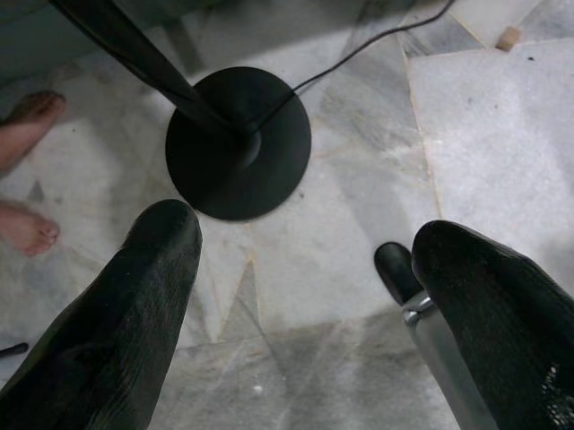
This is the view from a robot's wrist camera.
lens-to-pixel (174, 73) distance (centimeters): 43.5
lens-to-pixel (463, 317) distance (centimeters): 8.0
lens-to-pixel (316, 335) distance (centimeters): 66.2
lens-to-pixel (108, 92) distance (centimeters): 80.0
